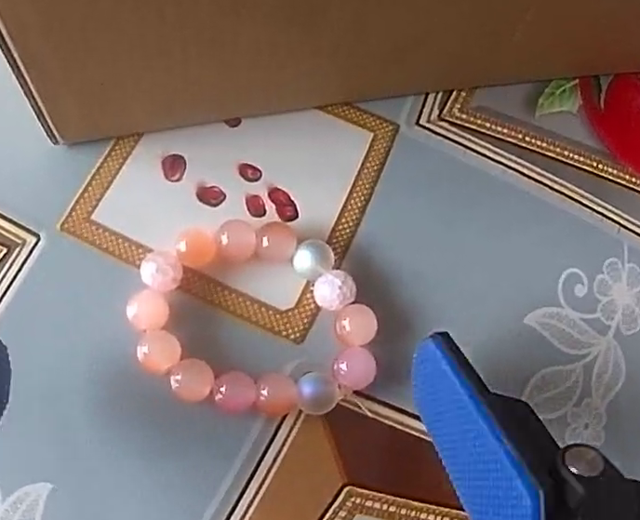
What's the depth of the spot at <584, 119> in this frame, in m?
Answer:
That's 0.168 m.
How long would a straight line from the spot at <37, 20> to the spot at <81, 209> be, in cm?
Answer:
approx 5.5 cm
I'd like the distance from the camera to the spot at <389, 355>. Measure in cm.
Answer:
Depth: 13.6 cm.
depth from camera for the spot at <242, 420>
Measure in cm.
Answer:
About 12.6 cm.
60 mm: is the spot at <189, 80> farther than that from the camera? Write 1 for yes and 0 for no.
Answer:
1
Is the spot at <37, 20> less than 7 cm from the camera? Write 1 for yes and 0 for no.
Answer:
0
